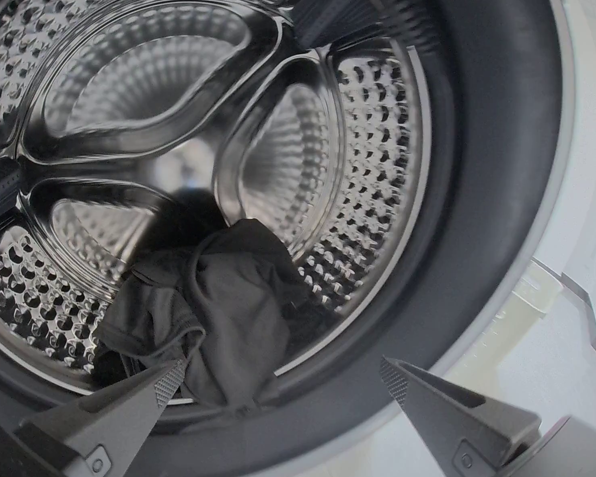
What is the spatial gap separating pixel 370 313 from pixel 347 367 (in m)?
0.04

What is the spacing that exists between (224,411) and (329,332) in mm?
102

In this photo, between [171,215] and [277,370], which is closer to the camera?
[277,370]

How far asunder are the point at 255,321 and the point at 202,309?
1.55 inches

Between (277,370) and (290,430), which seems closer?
(290,430)

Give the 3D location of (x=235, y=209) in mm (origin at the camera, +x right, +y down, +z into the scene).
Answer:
(-85, -40, 275)

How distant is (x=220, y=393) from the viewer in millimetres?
109

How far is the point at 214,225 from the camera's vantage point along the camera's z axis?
0.27 m

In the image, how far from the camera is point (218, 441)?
0.10m

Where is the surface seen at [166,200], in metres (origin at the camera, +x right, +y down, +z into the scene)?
(-0.166, -0.052, 0.235)

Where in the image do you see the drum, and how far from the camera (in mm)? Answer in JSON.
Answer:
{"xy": [156, 86], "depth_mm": 182}

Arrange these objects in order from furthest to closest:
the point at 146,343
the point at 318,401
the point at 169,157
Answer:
1. the point at 169,157
2. the point at 318,401
3. the point at 146,343

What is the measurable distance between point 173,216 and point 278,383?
0.780 feet

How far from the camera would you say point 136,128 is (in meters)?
0.19

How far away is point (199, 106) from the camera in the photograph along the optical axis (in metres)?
0.21

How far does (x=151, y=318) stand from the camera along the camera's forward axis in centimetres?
11.1

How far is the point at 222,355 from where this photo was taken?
113mm

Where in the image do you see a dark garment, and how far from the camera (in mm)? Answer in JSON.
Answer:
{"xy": [213, 311], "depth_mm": 124}

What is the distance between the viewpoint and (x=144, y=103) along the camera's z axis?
183 millimetres
